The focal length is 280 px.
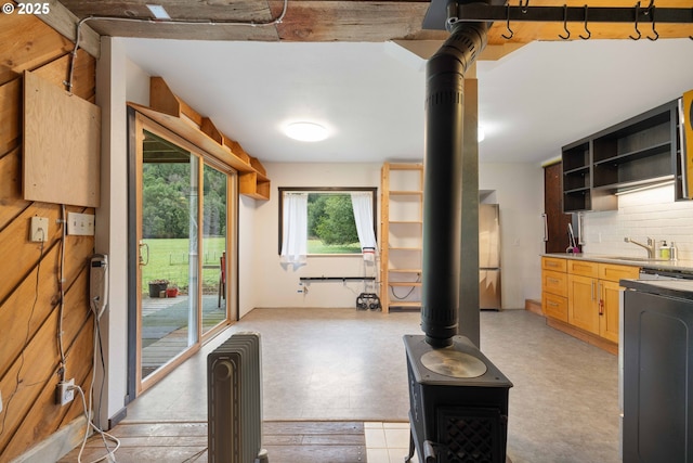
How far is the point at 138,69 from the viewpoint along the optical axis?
2.12 metres

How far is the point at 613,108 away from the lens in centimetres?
282

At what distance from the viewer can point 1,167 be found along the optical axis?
4.17 feet

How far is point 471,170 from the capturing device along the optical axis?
1615mm

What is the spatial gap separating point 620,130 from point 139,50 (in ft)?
15.4

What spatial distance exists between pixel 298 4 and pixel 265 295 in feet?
13.8

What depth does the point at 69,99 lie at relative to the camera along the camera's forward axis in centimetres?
152

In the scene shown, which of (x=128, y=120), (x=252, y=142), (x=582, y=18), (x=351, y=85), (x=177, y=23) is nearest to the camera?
(x=582, y=18)

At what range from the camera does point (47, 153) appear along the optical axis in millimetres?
1404

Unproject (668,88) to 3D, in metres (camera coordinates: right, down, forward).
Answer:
(2.74, -1.22, 2.42)

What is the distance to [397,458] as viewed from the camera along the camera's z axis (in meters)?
1.50

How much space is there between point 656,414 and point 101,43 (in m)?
3.39

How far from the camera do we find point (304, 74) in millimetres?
2172

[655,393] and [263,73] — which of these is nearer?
[655,393]

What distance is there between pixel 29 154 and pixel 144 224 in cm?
98

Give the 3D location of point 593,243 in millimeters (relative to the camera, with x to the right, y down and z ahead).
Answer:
(3330, 160, 3832)

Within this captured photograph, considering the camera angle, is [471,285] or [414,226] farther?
[414,226]

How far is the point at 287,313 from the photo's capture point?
14.6ft

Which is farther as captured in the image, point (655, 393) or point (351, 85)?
point (351, 85)

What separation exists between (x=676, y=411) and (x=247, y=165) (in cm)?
408

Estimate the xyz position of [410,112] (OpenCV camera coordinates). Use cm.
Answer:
(65, -120, 288)

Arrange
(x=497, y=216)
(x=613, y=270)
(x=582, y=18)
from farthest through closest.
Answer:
(x=497, y=216) → (x=613, y=270) → (x=582, y=18)

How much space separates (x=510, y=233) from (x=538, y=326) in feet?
5.24
